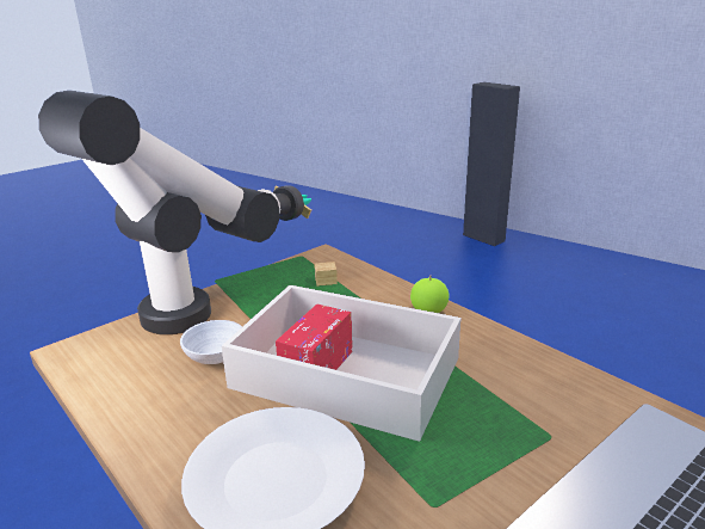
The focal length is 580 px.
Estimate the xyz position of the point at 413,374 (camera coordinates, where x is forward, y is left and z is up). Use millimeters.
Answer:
(883, -92, -167)

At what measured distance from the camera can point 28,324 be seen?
8.237 ft

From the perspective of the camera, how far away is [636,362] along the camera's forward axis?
84.54 inches

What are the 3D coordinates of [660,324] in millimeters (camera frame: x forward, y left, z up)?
(2379, -1267, -246)

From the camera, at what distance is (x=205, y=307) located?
3.393 ft

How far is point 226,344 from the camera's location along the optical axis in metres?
0.84

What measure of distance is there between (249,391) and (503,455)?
36.6cm

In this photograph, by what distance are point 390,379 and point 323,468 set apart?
19.9cm

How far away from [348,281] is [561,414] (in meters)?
0.51

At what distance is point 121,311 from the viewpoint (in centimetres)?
259.2

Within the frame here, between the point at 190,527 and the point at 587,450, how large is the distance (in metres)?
0.49

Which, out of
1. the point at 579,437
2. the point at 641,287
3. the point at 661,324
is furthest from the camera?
the point at 641,287

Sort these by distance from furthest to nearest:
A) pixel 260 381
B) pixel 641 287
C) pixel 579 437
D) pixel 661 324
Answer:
pixel 641 287 → pixel 661 324 → pixel 260 381 → pixel 579 437

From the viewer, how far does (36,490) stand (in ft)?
5.50

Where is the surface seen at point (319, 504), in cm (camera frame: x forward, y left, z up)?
(66.3, 3.8, -27.3)

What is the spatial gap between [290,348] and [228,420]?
5.12 inches

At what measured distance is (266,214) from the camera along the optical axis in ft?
3.56

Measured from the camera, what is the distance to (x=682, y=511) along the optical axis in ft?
2.08

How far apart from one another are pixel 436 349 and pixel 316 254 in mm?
453

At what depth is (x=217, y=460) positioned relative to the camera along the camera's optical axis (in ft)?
2.38

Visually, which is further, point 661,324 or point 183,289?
point 661,324

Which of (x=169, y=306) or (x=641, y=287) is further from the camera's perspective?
(x=641, y=287)
